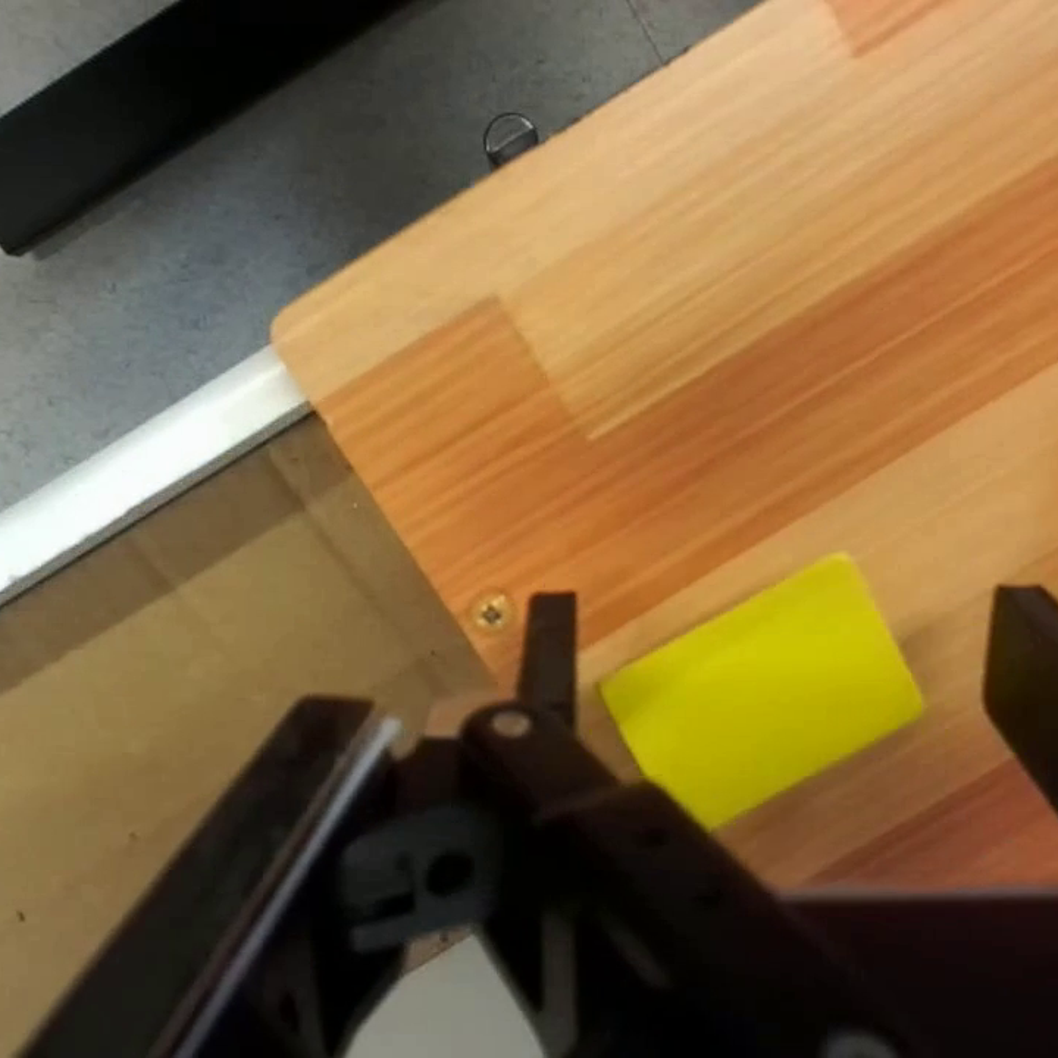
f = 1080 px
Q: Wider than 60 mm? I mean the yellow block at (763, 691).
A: No.
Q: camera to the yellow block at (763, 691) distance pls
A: 19.0 cm, roughly.
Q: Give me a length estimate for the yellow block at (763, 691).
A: About 5.0 cm, I think.
